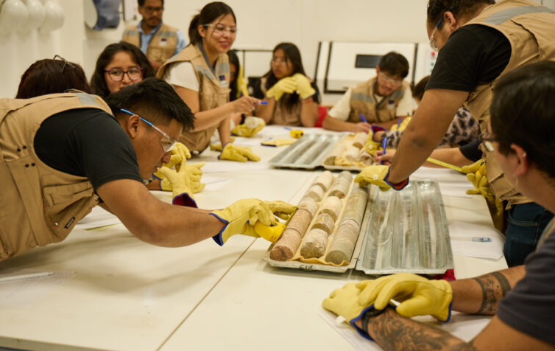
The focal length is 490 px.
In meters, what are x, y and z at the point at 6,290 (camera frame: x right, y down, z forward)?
(-0.79, 0.34, 1.44)

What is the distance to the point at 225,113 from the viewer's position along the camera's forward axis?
3104mm

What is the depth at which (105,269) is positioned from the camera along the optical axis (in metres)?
1.60

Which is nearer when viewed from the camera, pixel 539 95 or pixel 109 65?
pixel 539 95

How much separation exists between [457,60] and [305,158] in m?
1.60

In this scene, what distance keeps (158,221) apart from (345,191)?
1.13 meters

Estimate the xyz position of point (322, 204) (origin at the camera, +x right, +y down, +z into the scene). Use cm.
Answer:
(19, 12, 209)

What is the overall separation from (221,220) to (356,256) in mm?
459

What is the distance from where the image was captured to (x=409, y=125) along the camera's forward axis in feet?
5.81

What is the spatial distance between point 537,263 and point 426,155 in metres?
0.97

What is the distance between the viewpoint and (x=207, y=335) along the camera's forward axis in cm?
121

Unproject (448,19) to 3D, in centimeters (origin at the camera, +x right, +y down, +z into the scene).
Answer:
(65, -59, 186)

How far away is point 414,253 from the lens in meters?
1.63

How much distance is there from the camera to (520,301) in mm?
848

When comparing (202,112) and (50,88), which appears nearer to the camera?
(50,88)

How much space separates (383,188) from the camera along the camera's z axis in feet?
7.52

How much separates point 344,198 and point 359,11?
3835mm

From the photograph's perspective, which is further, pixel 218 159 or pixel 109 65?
pixel 218 159

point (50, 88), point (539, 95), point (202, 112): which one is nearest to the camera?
point (539, 95)

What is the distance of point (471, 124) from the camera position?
286cm

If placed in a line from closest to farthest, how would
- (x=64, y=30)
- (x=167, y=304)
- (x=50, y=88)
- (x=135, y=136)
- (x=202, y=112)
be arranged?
(x=167, y=304) → (x=135, y=136) → (x=50, y=88) → (x=202, y=112) → (x=64, y=30)

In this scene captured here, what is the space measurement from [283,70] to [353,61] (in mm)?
1165

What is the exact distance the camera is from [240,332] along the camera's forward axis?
122cm
